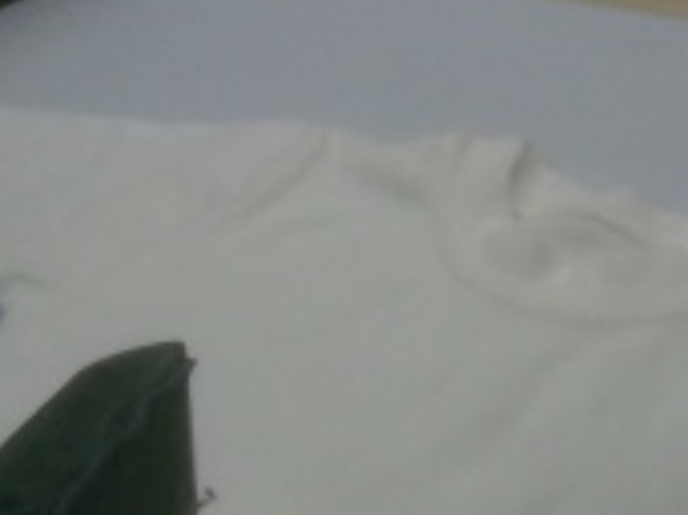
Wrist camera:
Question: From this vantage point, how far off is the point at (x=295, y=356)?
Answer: about 23.7 centimetres

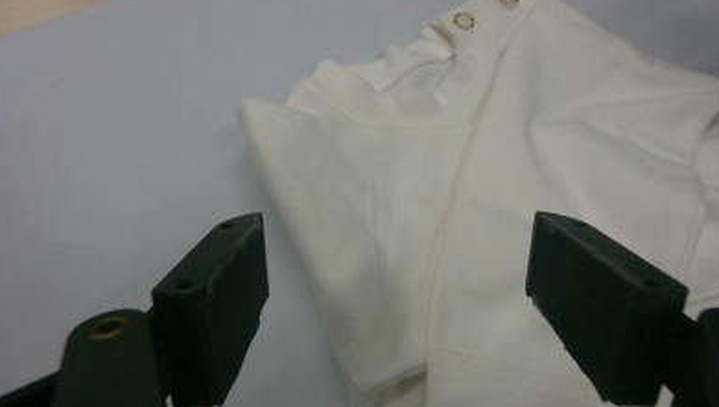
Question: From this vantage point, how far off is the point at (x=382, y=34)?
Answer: about 24.9 centimetres

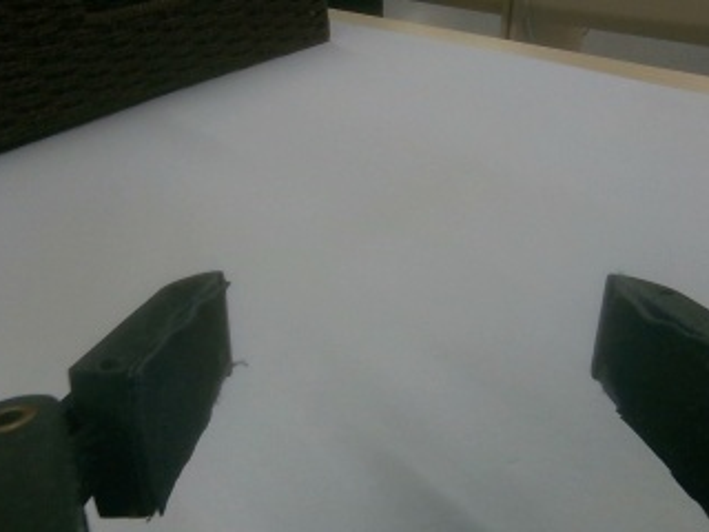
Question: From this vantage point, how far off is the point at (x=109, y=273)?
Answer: about 24.1 centimetres

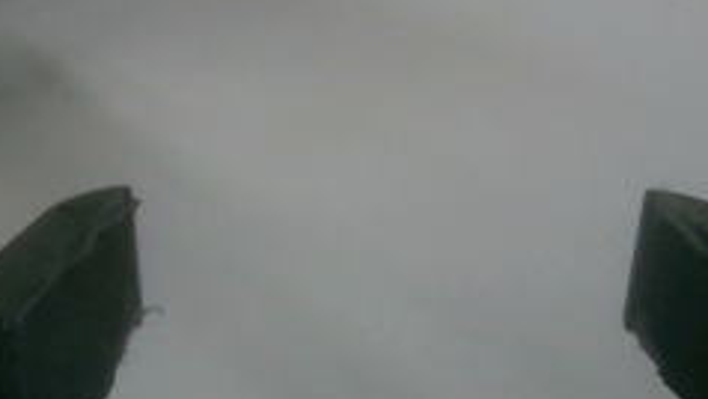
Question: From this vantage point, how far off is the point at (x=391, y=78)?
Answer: about 27.1 centimetres

